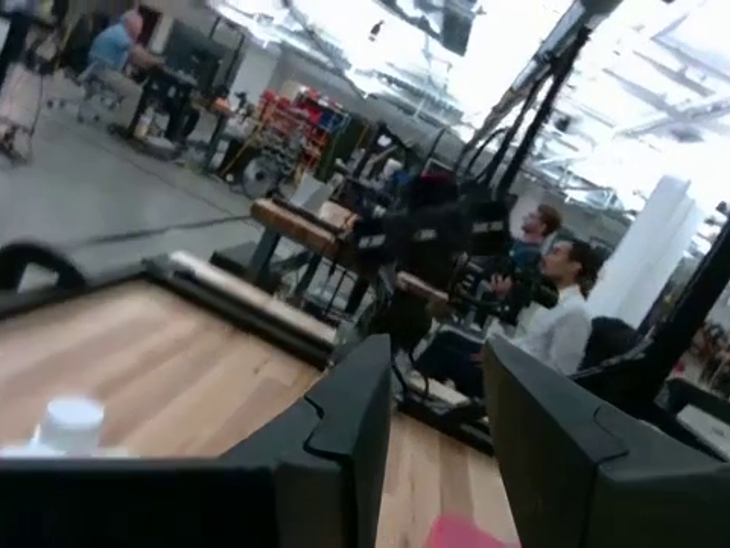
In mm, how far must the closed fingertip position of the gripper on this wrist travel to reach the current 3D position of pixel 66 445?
321

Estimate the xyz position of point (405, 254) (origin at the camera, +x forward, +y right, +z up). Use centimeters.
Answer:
(58.8, 4.9, 2.3)

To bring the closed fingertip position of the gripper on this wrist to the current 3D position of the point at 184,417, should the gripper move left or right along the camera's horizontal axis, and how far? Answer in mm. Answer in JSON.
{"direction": "left", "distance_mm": 200}

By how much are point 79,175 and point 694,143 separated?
5.219 m

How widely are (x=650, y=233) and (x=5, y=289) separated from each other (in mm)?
3960

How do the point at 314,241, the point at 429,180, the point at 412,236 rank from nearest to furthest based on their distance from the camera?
the point at 412,236, the point at 429,180, the point at 314,241

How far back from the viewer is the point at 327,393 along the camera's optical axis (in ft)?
0.253

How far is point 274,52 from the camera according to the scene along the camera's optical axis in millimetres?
5258

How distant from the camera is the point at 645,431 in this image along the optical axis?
0.208 ft

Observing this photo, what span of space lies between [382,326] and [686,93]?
183.90 inches

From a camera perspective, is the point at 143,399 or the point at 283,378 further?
the point at 283,378

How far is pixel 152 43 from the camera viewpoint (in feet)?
16.933

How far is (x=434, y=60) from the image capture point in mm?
4958

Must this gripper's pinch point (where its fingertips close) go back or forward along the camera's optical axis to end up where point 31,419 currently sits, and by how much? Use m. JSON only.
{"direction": "forward", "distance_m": 0.316}

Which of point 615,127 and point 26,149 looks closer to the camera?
point 26,149

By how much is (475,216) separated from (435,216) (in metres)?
0.048

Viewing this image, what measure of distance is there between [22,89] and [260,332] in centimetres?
499.5

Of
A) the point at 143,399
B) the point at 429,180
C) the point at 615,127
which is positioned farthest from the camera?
the point at 615,127

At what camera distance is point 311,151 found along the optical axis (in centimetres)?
516.6

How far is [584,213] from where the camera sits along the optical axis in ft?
14.916

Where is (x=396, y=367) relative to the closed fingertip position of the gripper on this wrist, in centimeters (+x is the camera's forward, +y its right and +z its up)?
(64.7, 3.2, -12.4)

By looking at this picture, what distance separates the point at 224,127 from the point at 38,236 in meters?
2.924

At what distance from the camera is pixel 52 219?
3.120 metres

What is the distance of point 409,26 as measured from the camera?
4.962 meters

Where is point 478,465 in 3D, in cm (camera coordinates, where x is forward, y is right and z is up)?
(69.2, 16.3, -27.4)

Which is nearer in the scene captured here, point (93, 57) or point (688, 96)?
point (688, 96)

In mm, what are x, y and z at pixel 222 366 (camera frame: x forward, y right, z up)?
(641, -180, -118)
